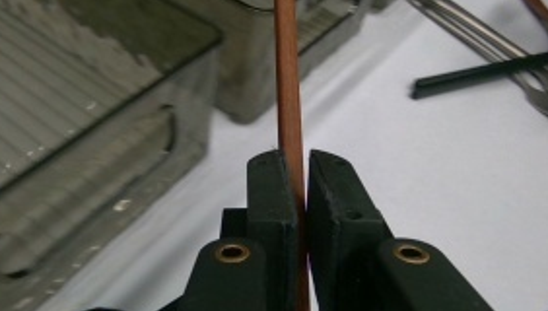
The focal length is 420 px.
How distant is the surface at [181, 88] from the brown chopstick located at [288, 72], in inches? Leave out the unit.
3

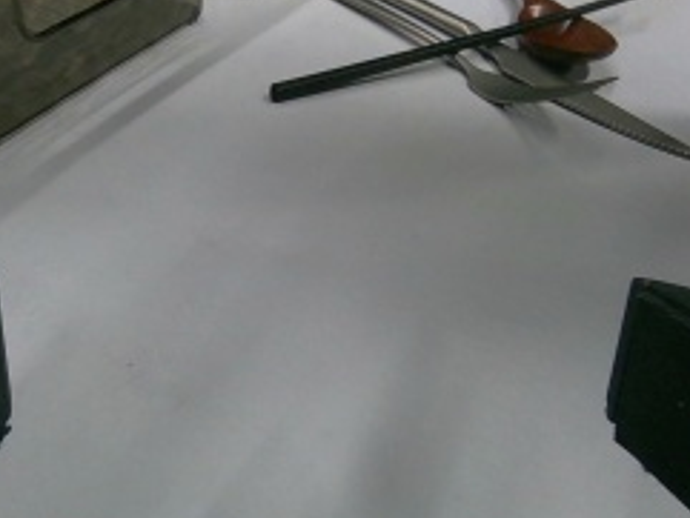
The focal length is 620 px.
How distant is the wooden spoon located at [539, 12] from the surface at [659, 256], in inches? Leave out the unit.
6

